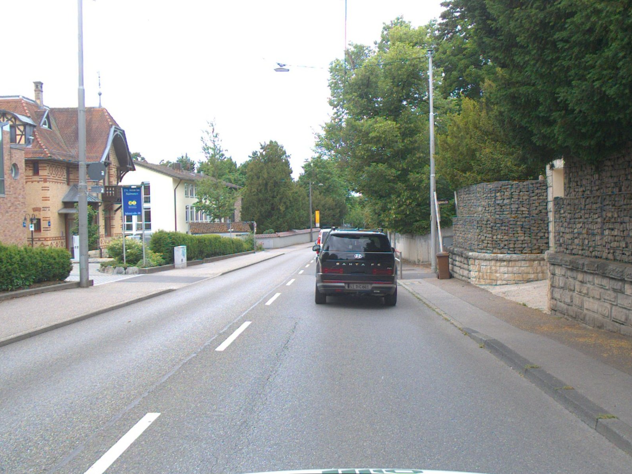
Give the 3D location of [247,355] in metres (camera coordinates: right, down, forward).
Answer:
(-0.88, 1.46, 8.29)

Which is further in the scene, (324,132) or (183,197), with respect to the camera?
(183,197)

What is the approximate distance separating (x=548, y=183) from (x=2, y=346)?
14.4 m

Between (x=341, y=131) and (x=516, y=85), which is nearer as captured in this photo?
(x=516, y=85)

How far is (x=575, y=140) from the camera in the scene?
8235 millimetres

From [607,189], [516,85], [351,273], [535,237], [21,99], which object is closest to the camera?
[516,85]

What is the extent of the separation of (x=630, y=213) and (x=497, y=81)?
273 centimetres

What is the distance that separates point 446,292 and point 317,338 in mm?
8663

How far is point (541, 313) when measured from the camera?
1245 cm

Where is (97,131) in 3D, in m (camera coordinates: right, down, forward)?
(-16.13, -7.42, 47.71)

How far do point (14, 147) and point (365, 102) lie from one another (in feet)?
77.9

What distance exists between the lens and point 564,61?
7417 mm

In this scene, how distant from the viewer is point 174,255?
33.7 metres

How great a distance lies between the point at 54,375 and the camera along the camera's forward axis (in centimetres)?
748

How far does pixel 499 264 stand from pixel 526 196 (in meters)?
2.00

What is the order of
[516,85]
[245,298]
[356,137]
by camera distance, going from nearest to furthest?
1. [516,85]
2. [245,298]
3. [356,137]

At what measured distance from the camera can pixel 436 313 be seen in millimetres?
13485

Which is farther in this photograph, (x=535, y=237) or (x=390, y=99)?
(x=390, y=99)

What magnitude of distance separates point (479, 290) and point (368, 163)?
18.0m

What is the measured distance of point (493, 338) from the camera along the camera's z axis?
920 cm

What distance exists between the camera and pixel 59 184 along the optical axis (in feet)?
143

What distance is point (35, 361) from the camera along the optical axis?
859cm

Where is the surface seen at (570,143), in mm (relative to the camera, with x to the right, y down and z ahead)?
(3355, -1179, 8276)
